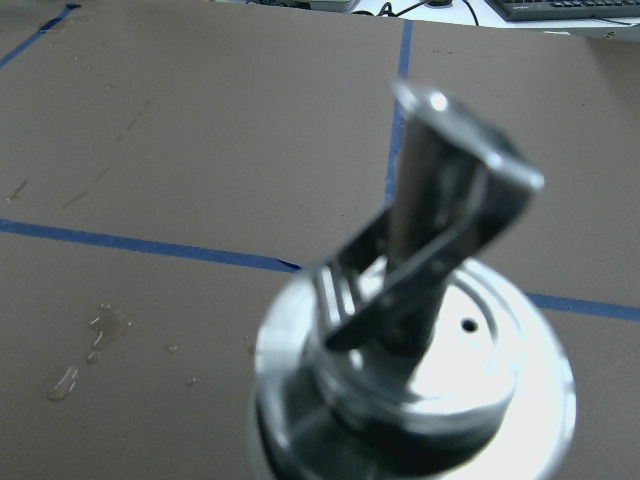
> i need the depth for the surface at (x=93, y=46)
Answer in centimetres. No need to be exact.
The z-distance from the camera to the surface at (x=93, y=46) is 49 cm.
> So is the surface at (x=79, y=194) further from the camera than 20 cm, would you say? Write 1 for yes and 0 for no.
1
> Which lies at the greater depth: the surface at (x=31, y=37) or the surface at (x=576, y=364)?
Of the surface at (x=31, y=37) and the surface at (x=576, y=364), the one farther from the camera is the surface at (x=31, y=37).
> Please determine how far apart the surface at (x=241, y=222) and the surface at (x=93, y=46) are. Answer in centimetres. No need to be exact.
A straight line from the surface at (x=241, y=222) to the surface at (x=93, y=46) would be 32 cm long.
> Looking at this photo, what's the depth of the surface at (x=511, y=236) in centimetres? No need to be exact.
From the viewpoint of this photo, the surface at (x=511, y=236) is 32 cm away.
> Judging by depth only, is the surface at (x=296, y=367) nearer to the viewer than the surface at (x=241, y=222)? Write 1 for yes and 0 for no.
1
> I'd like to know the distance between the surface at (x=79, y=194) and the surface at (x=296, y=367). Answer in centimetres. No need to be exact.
As the crow flies, the surface at (x=79, y=194) to the surface at (x=296, y=367) is 24 cm.
